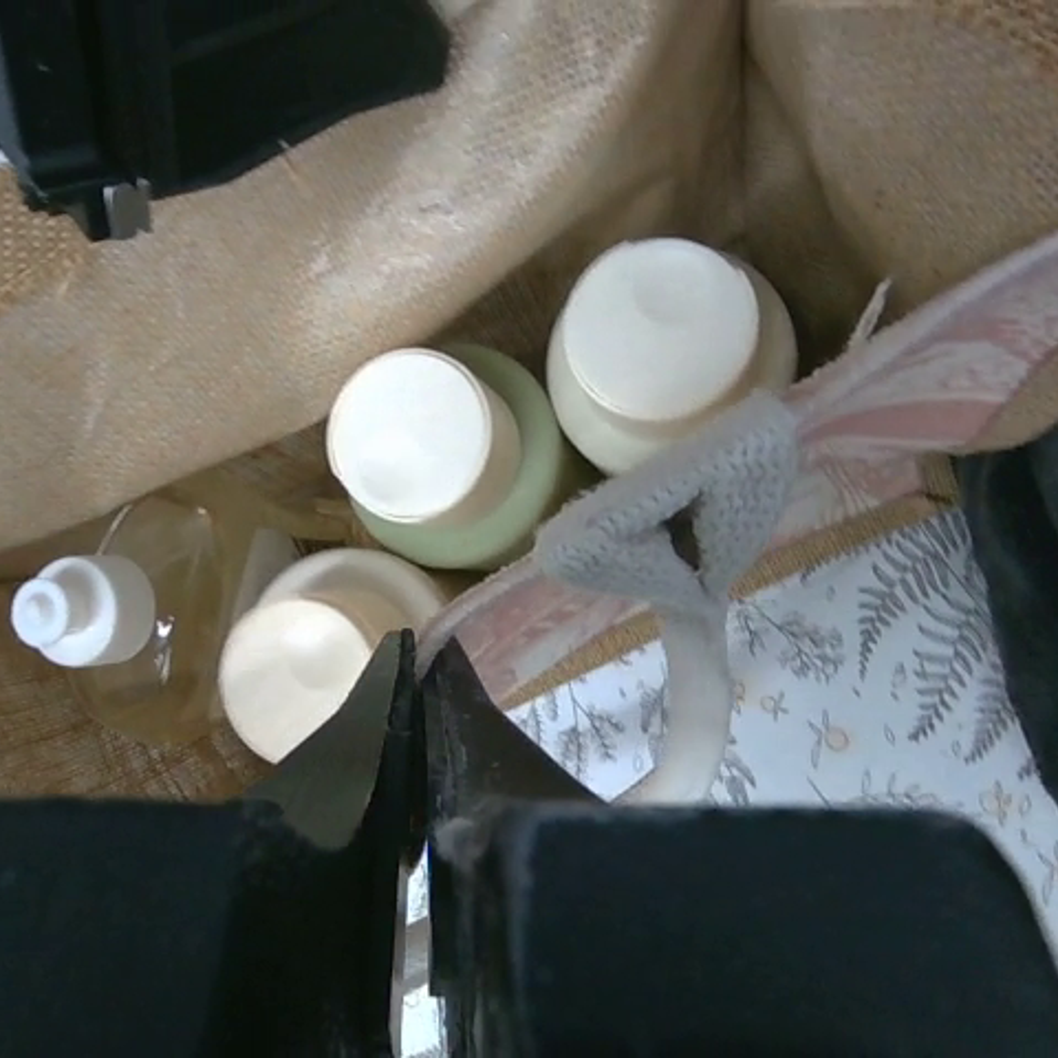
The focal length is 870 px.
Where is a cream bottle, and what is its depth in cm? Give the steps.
Position in the image: (298, 649)
Endpoints: (229, 720), (394, 558)
Size in pixels = √((394 - 229)² + (720 - 558)²) = 231 px
Real size ≈ 6.4 cm
Distance = focal length × real size / size in pixels = 870 × 6.4 / 231 = 24.1 cm
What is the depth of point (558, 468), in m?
0.248
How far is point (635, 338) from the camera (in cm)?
20.7
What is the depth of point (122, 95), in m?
0.127
